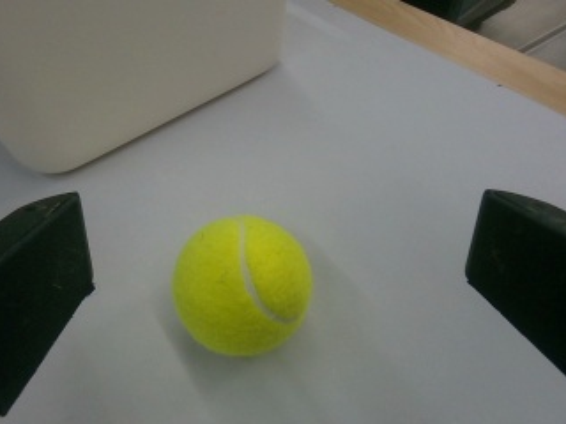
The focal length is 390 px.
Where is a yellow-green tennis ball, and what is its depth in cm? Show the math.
Position in the image: (241, 276)
Endpoints: (242, 216), (242, 354)
Size in pixels = 354 - 216 = 138 px
True size ≈ 6.0 cm
Depth = focal length * true size / size in pixels = 390 * 6.0 / 138 = 17.0 cm
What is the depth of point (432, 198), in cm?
25.3
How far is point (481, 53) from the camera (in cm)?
38.1
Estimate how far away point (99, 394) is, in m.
0.188
